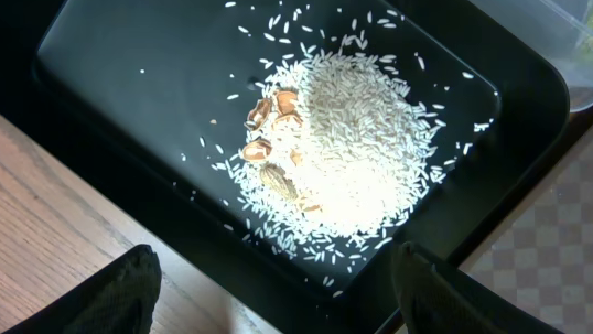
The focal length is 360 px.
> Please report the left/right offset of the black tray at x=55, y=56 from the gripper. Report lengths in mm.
138 mm left
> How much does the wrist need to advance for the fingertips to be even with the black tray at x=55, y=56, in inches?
6.1 in
